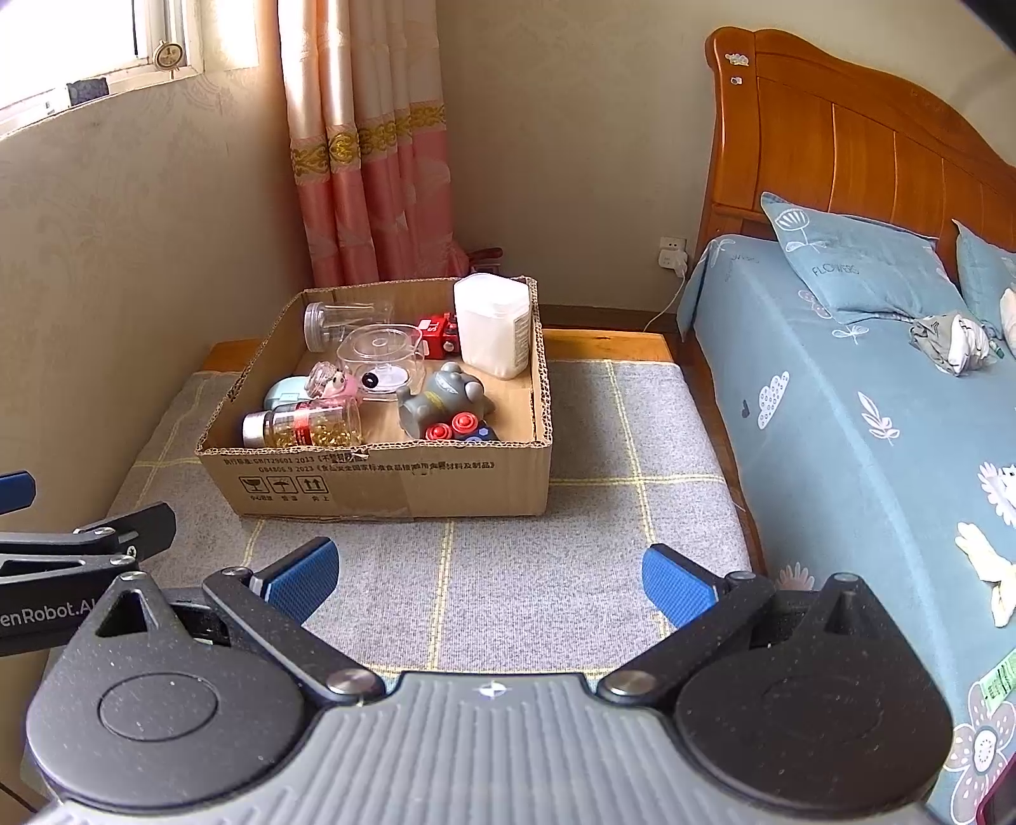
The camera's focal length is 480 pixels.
1. Pick the nearer of the capsule bottle and the bed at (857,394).
The capsule bottle
2. Jaw opening for the white container? Roughly is fine.
7 cm
3. Distance of the white container at (492,324) relative to the cardboard box at (394,483)? Roughly is fine.
17 cm
4. Measure the red toy at (441,337) to the grey mat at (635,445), straight line. Roughly is fine.
20 cm
